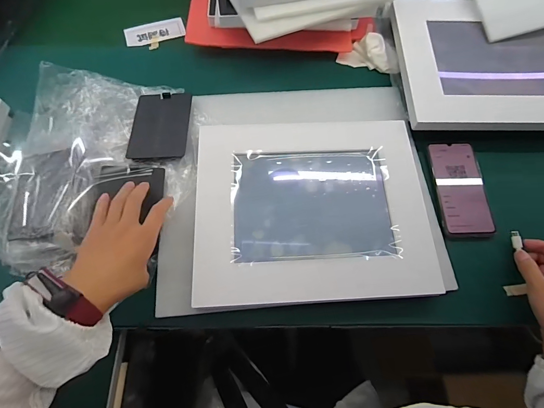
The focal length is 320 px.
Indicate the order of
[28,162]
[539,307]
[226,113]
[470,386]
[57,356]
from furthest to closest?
[470,386]
[226,113]
[28,162]
[539,307]
[57,356]

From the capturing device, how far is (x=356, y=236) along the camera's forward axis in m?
0.417

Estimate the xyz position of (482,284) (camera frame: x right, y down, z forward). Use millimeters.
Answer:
(275, 105, 414)

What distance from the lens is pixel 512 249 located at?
0.423 metres

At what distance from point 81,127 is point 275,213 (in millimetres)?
294

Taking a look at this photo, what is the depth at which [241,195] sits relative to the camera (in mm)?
429

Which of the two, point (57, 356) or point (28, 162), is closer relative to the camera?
point (57, 356)

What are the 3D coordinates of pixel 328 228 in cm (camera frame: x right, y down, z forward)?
(7.4, 3.2, 42.2)

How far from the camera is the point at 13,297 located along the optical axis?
27.0 cm

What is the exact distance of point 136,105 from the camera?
50.4cm

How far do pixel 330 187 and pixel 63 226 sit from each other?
1.107 ft

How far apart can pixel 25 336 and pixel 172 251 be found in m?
0.178

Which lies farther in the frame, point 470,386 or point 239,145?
point 470,386

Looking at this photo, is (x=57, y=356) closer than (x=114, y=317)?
Yes

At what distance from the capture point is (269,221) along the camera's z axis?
421 mm

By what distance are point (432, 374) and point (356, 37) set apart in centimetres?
75.5

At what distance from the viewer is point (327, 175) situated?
0.446 metres

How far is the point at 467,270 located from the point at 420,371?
0.479 meters

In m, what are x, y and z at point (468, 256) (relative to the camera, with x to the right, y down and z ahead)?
(0.262, 0.070, 0.422)

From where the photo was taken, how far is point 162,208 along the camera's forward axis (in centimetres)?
40.0

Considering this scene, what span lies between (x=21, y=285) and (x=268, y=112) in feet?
1.479

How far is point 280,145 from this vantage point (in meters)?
0.465

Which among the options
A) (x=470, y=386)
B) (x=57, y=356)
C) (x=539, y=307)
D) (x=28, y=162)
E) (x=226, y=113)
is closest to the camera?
(x=57, y=356)
